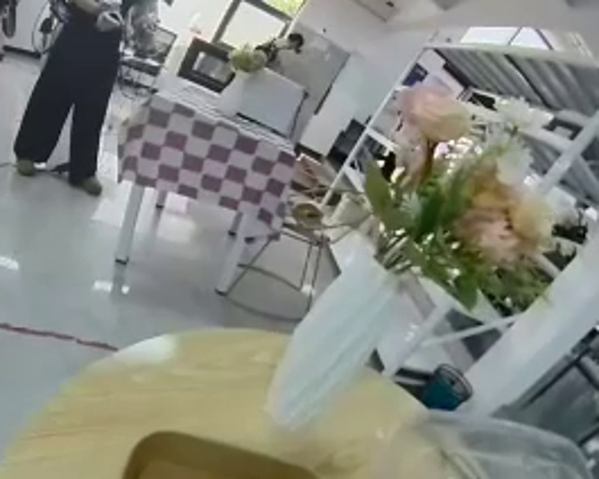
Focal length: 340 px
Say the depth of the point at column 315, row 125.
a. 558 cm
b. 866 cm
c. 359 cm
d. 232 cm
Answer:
a. 558 cm
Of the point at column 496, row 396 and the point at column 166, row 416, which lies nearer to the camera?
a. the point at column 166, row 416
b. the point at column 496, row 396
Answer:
a. the point at column 166, row 416
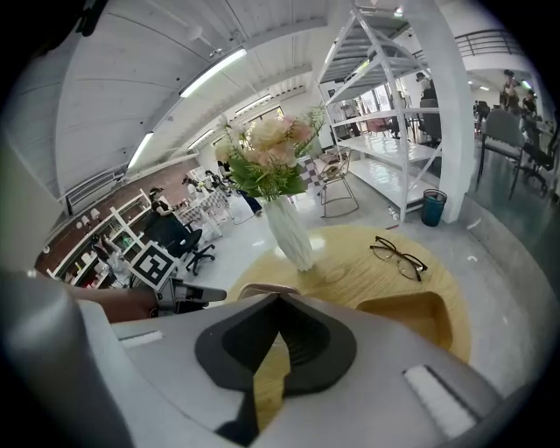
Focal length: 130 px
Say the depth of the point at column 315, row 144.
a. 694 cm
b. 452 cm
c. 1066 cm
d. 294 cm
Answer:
b. 452 cm
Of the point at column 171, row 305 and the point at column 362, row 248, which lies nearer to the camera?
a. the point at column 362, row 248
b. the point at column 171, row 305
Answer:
b. the point at column 171, row 305
